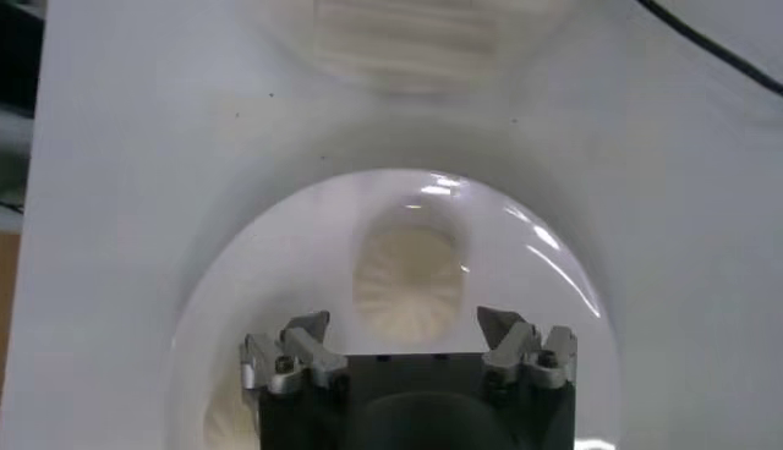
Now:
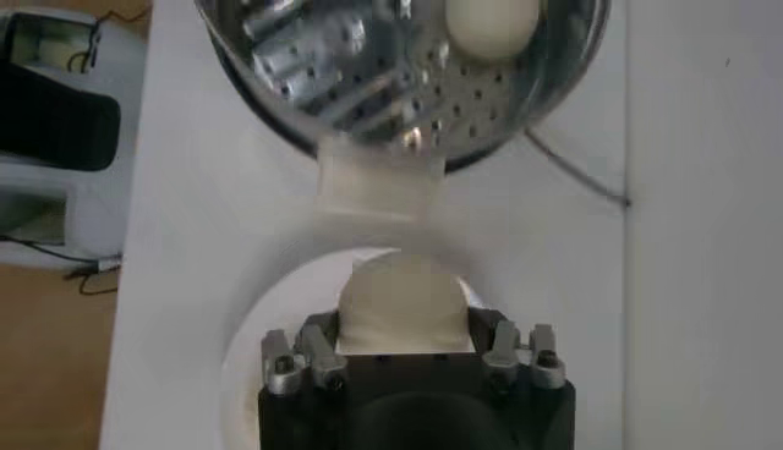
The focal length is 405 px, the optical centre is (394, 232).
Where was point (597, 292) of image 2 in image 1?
[741, 243]
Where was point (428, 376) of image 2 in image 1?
on the gripper
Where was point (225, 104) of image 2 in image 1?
out of view
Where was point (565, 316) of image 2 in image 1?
[692, 277]
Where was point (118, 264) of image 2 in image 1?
hidden
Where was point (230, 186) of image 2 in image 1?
[190, 78]
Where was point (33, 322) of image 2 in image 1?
hidden
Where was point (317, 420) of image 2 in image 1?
on the gripper
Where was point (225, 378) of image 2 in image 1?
[177, 361]
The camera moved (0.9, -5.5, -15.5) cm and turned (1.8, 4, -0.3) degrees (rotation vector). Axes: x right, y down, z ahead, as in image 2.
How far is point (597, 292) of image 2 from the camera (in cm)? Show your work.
In image 1: (741, 243)
Lens distortion: small
Without the rotation = (741, 243) rotated by (-1.8, -4, 0.3) degrees = (695, 256)
Parallax in x = 695 - 597 = 98 px
Pixels from centre = 695 - 394 = 301 px
Depth = (focal length * move right - pixels from centre * move ahead) / parallax = (405 * 0.9 - 301 * (-15.5)) / 98 = (364.5 - (-4665.5)) / 98 = 5030 / 98 = 51.3 cm
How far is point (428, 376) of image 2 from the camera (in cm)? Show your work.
In image 1: it moves with the camera, so can't triangulate
Depth ~ 15.4 cm
